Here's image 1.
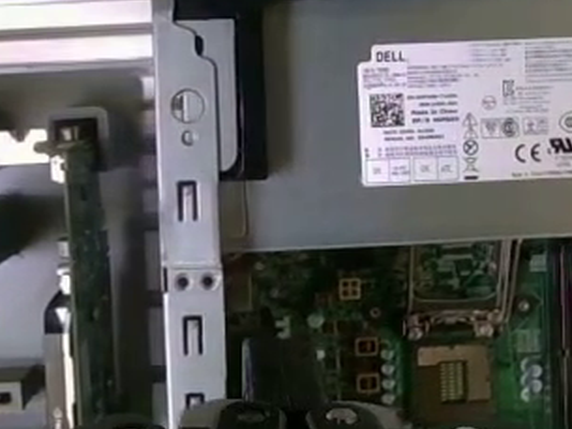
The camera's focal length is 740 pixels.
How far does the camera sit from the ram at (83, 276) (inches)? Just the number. 12.2
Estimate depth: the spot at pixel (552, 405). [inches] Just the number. 15.5
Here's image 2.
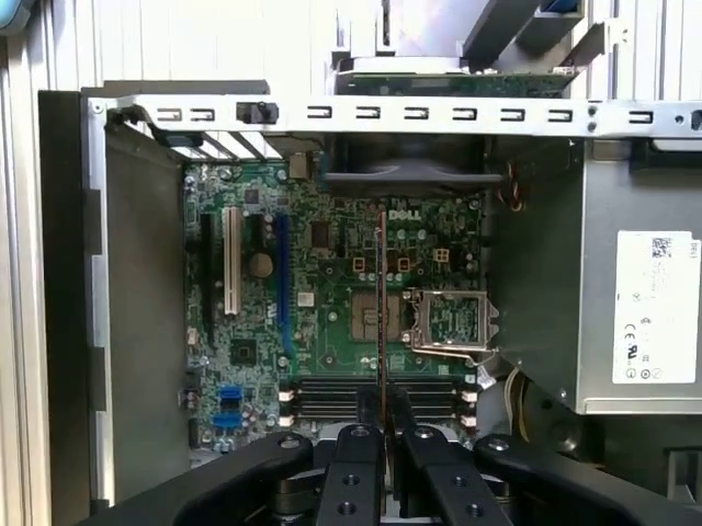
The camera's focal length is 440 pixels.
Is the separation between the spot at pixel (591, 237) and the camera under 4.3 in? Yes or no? No.
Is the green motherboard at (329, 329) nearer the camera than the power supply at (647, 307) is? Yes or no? No.
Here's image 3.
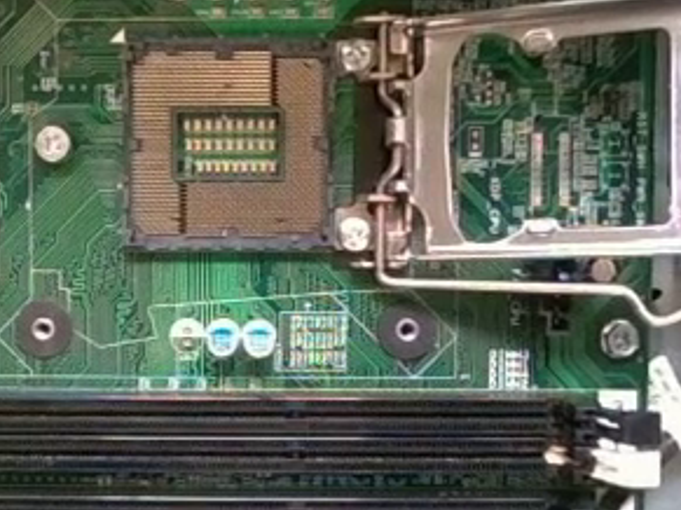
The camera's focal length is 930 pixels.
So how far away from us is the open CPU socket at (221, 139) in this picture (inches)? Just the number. 7.5
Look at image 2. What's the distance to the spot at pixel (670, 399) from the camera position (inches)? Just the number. 8.8
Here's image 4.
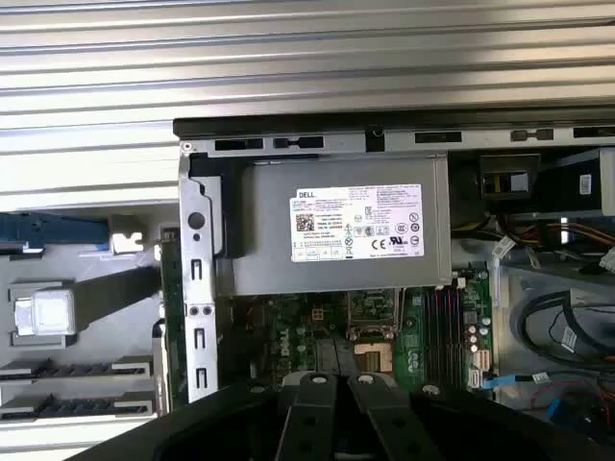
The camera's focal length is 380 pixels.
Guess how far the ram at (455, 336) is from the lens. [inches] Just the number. 14.3
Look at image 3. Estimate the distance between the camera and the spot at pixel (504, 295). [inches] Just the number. 7.7
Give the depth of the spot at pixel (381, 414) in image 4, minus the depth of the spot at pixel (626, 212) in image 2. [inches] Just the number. -4.9
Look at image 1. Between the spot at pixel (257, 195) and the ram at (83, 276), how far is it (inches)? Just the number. 4.7
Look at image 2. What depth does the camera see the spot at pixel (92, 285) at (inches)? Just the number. 8.2
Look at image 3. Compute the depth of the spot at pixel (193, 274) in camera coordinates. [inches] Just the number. 7.4
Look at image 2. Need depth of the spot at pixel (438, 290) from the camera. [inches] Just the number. 13.7
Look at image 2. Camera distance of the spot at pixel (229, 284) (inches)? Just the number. 13.6
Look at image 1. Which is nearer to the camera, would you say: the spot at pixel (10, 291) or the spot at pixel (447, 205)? spot at pixel (447, 205)
